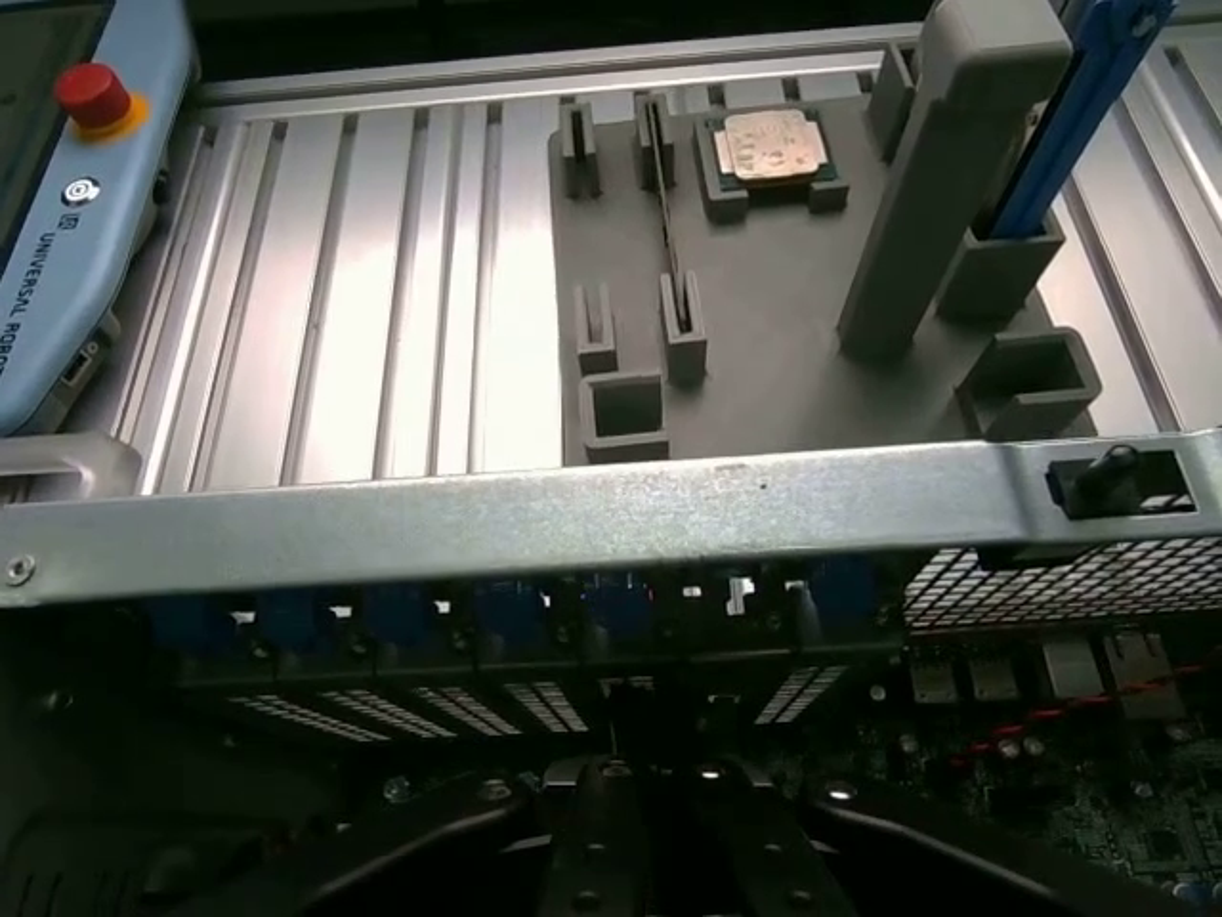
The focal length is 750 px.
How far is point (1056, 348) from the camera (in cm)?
26.9
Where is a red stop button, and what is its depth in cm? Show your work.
Pixel: (90, 94)
Edge pixels: (69, 115), (116, 76)
Size in the image = √((116 - 69)² + (115 - 76)²) = 61 px
Physical size ≈ 2.7 cm
Depth = focal length × physical size / size in the image = 750 × 2.7 / 61 = 33.2 cm
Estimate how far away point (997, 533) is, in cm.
10.9
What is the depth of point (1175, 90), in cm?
38.7
